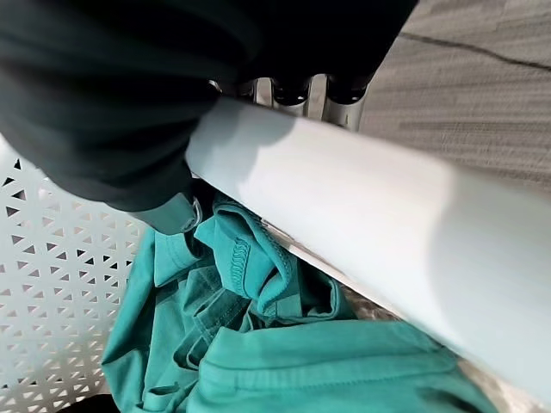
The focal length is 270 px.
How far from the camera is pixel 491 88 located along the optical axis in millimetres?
565

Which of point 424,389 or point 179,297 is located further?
point 179,297

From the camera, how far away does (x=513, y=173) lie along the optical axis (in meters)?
0.505

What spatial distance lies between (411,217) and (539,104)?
708 millimetres

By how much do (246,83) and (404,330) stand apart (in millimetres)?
109

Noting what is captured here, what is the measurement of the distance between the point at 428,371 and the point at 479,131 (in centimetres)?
64.0

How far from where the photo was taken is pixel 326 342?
0.370 feet

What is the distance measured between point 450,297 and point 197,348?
0.150m

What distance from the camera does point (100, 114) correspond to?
43mm

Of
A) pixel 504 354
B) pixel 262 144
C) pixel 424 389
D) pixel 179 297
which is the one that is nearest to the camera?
pixel 504 354

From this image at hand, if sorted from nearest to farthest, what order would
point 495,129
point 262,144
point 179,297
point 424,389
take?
1. point 262,144
2. point 424,389
3. point 179,297
4. point 495,129

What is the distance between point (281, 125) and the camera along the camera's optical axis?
6.5 cm

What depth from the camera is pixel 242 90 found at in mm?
93

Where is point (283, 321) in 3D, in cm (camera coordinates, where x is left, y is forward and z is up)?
(-1.0, 13.0, -4.9)

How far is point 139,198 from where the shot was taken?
67 mm

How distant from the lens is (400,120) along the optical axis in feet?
2.212

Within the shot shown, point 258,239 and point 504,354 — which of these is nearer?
point 504,354

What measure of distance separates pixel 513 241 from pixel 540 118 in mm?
687

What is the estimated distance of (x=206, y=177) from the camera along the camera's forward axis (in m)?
0.079

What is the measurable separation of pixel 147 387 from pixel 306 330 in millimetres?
117

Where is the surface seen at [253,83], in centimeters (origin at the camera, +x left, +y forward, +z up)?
(0.3, 9.3, 4.7)

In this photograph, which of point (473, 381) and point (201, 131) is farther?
point (473, 381)

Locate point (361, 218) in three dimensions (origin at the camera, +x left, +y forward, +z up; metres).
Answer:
(-0.019, 0.054, 0.000)
